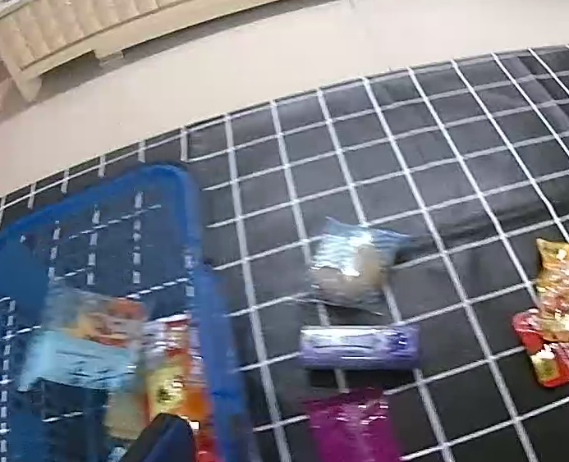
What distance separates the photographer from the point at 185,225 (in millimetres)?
277

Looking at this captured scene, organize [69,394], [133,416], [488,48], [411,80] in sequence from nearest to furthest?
[133,416]
[69,394]
[411,80]
[488,48]

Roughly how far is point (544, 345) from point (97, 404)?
341 mm

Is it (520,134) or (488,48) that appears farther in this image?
(488,48)

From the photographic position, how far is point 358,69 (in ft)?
4.217

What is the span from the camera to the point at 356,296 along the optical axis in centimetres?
35.3

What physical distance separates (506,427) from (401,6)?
1461 mm

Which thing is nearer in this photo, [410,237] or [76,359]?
[76,359]

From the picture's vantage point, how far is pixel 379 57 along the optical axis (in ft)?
4.263

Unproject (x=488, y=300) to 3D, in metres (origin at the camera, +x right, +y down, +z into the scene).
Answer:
(0.148, 0.051, 0.343)

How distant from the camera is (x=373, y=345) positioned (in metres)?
0.323

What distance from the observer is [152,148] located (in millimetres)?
541

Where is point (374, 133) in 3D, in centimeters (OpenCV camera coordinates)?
(8.5, -9.5, 47.6)

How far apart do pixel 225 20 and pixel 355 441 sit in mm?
1590

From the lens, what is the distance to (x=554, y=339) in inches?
11.86

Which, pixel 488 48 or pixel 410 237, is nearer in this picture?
pixel 410 237

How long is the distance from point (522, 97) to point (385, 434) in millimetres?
369

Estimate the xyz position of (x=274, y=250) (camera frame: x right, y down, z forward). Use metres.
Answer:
(-0.008, 0.016, 0.416)

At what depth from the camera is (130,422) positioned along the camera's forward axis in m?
0.334

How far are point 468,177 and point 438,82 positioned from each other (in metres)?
0.145

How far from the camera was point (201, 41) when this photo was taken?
5.131ft

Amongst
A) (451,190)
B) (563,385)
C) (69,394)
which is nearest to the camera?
(563,385)

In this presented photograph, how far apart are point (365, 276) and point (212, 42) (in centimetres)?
137.8
